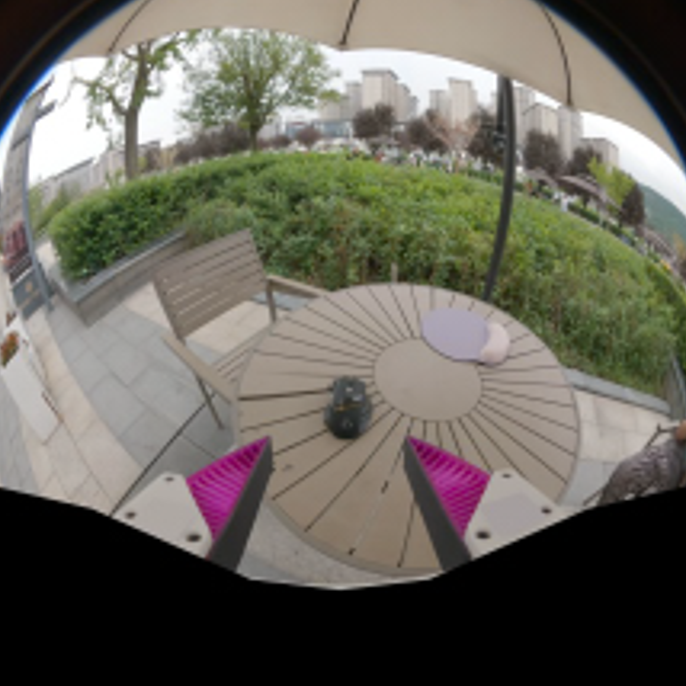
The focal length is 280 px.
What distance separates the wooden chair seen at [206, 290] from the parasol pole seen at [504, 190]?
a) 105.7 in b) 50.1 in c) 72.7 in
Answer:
b)
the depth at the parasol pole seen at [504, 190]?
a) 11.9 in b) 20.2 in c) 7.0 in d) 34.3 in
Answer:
d)
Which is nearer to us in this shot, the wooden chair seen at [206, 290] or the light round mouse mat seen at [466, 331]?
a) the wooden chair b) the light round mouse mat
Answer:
b)
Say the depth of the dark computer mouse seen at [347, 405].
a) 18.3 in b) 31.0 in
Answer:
a)
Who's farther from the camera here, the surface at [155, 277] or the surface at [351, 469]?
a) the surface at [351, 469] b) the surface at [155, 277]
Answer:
b)
